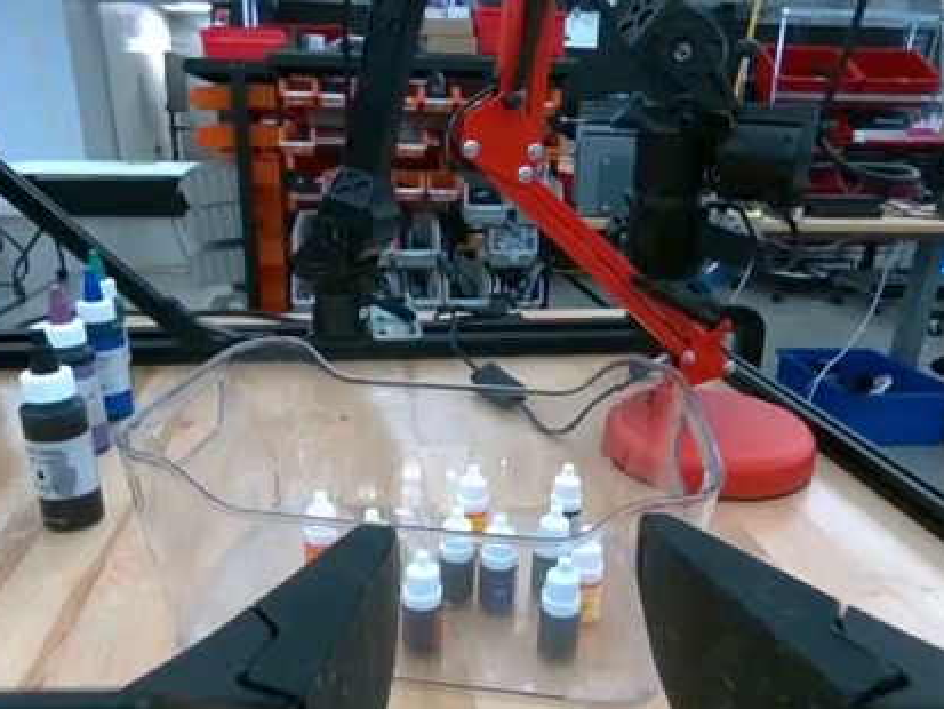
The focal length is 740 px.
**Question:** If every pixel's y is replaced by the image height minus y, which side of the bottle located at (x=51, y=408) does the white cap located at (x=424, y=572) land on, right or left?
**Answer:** right

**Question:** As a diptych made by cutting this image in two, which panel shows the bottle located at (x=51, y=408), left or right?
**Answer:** left

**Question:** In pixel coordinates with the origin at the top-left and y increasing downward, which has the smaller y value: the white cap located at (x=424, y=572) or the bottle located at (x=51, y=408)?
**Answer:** the bottle

